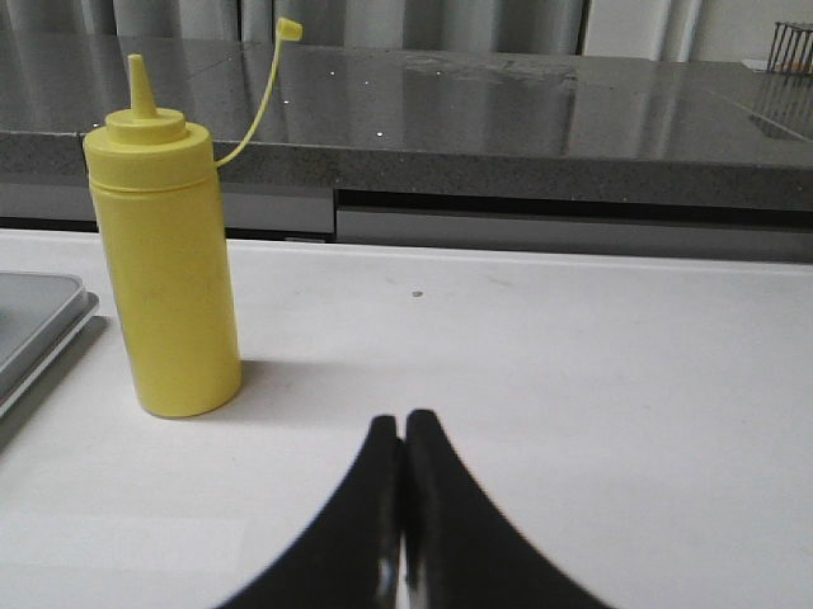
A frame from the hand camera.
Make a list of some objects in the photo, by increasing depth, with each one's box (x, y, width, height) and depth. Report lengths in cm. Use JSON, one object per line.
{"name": "yellow squeeze bottle", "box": [84, 19, 217, 398], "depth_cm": 28.4}
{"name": "gray metal tray", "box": [0, 273, 98, 144], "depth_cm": 40.4}

